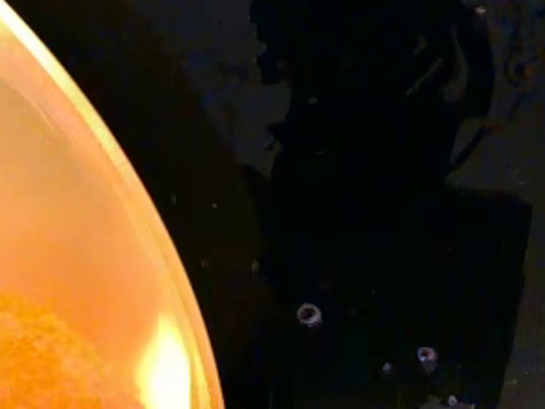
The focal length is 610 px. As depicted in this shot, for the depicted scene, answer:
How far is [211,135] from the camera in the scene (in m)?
0.087

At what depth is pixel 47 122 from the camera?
8.9 cm

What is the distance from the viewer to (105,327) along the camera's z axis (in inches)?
3.73

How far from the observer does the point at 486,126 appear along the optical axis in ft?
0.276

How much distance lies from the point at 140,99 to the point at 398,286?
1.82 inches

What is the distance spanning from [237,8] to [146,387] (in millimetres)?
60

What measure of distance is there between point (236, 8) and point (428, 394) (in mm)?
64

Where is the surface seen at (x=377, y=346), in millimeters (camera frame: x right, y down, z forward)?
(16, 22, 93)

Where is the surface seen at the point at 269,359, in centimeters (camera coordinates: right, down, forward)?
(-0.1, 2.5, 9.5)

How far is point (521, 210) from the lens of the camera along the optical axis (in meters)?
0.086

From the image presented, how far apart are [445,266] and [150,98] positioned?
0.049m

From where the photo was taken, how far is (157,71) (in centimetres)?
8.5

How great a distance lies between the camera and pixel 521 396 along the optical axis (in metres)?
0.093

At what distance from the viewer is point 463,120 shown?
8.4cm

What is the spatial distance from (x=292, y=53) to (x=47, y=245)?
48 millimetres

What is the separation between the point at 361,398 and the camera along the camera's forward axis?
0.096m

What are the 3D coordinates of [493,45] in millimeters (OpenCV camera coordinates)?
(28, -20, 81)
